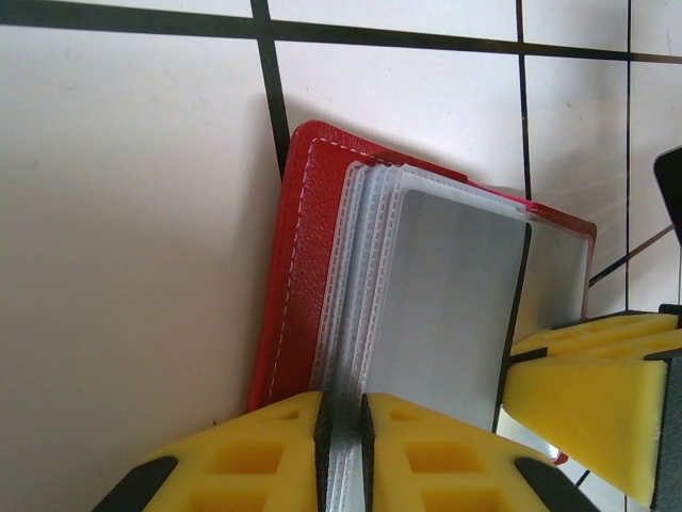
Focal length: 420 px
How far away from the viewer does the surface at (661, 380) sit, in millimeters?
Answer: 100 millimeters
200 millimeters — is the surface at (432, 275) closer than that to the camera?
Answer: yep
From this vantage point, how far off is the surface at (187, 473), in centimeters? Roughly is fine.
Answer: 6 centimeters
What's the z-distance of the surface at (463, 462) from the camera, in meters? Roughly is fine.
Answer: 0.07 meters
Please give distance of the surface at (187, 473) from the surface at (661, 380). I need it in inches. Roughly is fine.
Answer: 4 inches
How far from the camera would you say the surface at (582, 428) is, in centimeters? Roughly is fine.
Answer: 11 centimeters
